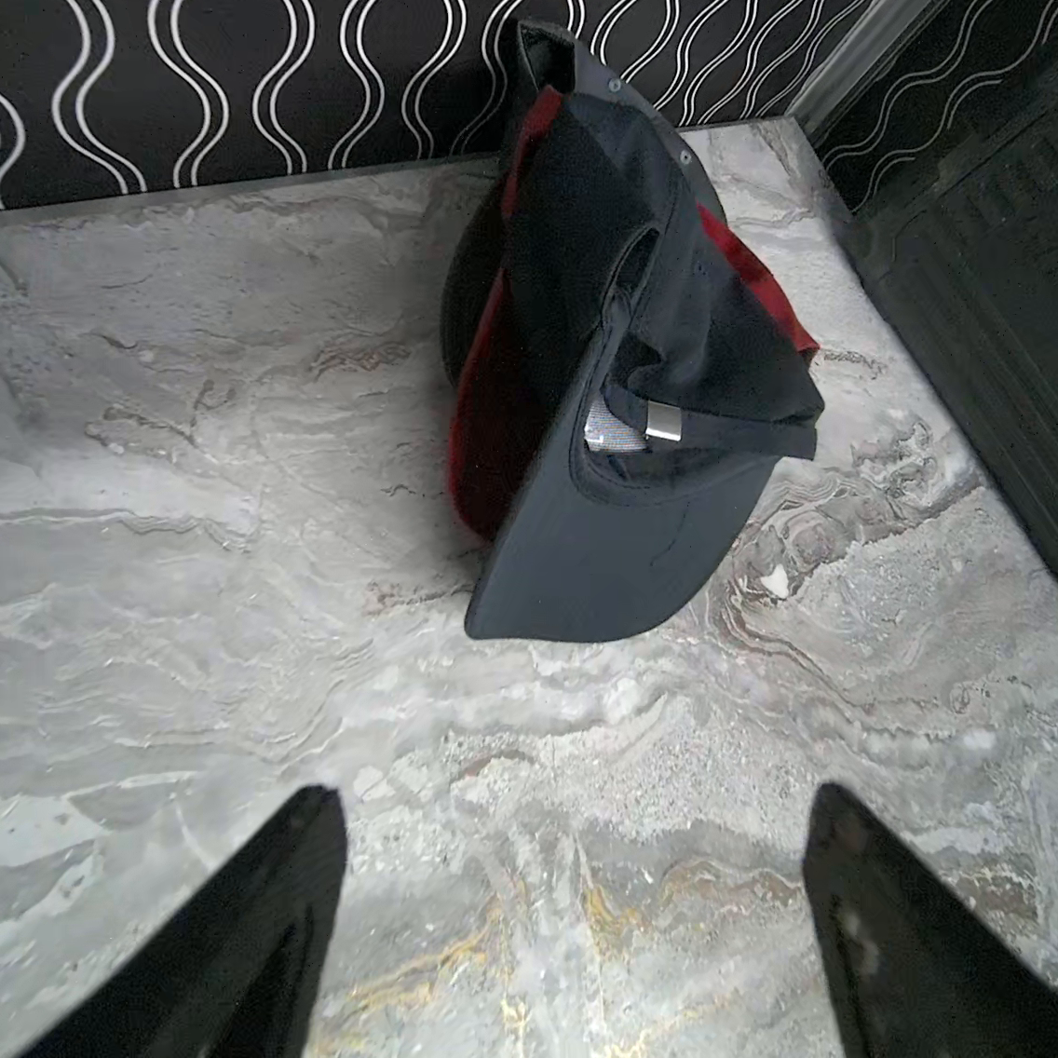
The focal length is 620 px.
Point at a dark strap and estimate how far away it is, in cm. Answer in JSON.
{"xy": [705, 431], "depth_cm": 30.4}
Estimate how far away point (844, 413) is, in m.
0.461
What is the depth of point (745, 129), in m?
0.528
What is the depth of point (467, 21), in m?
0.333
